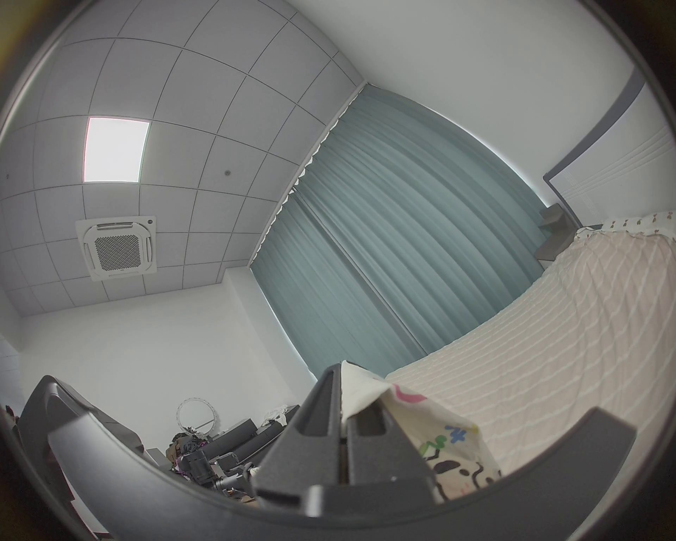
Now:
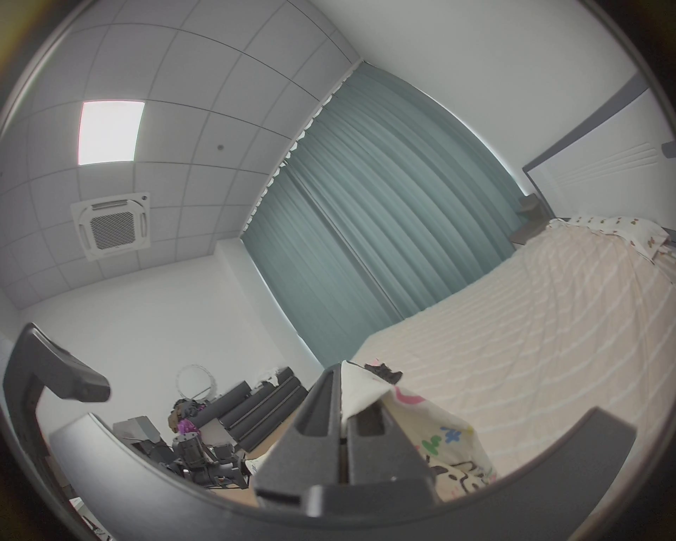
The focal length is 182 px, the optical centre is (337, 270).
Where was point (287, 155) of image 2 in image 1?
[296, 182]
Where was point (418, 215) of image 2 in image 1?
[437, 238]
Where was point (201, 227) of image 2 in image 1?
[209, 255]
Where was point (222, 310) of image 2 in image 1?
[228, 341]
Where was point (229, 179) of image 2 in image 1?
[236, 206]
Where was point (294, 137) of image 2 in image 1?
[302, 163]
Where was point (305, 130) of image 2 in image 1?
[313, 156]
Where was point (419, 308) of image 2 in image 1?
[444, 342]
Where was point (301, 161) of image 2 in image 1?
[310, 187]
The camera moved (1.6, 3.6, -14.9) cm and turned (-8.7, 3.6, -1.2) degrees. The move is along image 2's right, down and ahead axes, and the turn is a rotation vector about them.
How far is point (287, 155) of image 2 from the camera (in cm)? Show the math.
Same point in image 1: (296, 182)
Lens distortion: too large to triangulate
Estimated depth ≈ 220.8 cm
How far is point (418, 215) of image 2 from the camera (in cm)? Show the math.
Same point in image 1: (437, 238)
Lens distortion: too large to triangulate
Estimated depth ≈ 162.1 cm
